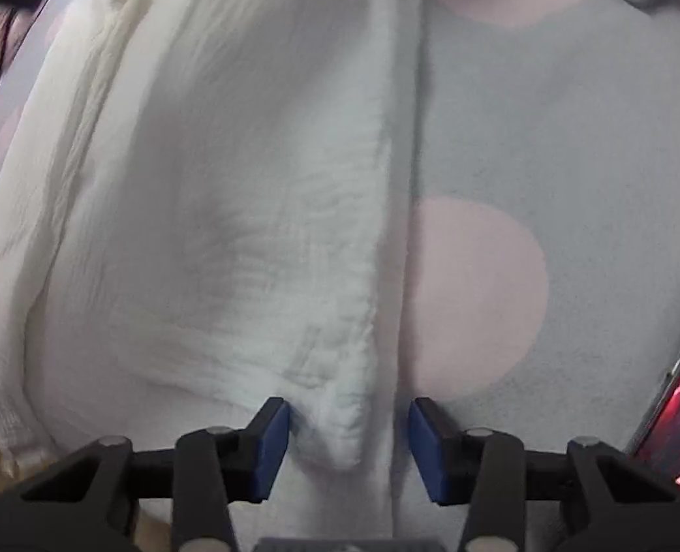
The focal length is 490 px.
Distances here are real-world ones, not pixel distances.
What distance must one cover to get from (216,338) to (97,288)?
0.10 metres

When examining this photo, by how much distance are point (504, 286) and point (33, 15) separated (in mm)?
691

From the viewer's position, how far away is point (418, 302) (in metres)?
0.16

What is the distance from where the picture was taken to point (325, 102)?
19.7 cm

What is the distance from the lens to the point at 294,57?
217mm

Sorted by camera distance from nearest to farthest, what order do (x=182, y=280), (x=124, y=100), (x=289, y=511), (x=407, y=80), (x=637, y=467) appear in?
1. (x=637, y=467)
2. (x=289, y=511)
3. (x=407, y=80)
4. (x=182, y=280)
5. (x=124, y=100)

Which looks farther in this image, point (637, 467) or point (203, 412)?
point (203, 412)

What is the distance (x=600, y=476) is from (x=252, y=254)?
0.15 m

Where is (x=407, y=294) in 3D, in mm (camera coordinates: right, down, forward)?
(22, 6, 159)

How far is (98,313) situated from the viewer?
0.24m

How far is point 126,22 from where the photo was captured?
31.5cm

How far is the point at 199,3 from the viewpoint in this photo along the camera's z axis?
277 mm

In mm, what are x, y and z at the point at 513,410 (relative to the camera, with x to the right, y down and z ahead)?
(51, 39, 133)

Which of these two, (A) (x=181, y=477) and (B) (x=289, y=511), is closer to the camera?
(A) (x=181, y=477)

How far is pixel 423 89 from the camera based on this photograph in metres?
0.18

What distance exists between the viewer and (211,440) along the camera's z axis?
0.09m

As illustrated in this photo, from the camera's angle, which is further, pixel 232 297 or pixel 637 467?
pixel 232 297

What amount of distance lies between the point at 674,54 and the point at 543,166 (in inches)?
2.77

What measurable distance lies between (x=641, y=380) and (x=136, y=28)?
37.8 cm

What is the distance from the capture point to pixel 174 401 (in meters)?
0.20

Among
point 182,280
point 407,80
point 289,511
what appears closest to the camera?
point 289,511

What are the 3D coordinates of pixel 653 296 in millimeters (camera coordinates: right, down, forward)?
(91, 5, 120)

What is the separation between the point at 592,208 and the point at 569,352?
4.5cm
